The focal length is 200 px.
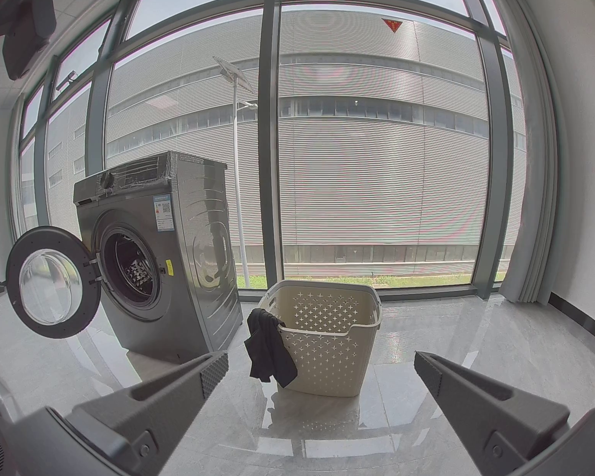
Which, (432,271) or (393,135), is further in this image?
(432,271)

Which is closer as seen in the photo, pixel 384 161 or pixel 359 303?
pixel 359 303

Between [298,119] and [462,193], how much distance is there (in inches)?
43.87

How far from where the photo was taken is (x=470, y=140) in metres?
0.93

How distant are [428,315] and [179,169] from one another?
1.37 m

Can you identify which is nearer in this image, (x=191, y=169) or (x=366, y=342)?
(x=366, y=342)

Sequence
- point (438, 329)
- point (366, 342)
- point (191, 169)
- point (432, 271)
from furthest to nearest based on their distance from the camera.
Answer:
1. point (432, 271)
2. point (438, 329)
3. point (191, 169)
4. point (366, 342)

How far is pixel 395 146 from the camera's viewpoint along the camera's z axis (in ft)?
3.32

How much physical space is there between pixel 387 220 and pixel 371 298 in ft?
2.07

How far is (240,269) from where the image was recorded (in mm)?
1243

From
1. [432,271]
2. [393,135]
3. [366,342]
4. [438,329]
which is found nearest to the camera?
[366,342]

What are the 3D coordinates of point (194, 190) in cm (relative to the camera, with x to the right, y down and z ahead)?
(-36.0, -16.8, 66.0)

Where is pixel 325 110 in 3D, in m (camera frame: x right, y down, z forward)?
(0.142, -0.708, 0.996)

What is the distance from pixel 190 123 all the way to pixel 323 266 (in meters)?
1.25

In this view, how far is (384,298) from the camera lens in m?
1.18

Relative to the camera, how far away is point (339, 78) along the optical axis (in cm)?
94.3

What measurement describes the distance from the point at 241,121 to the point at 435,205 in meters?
1.27

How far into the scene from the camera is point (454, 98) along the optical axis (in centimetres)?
88.1

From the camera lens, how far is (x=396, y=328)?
0.91m

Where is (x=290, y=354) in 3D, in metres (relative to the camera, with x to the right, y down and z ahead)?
(-0.028, 0.352, 0.550)

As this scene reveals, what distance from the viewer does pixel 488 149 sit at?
912 mm

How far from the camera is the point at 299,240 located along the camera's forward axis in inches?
47.48

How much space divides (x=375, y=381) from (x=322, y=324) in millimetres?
314
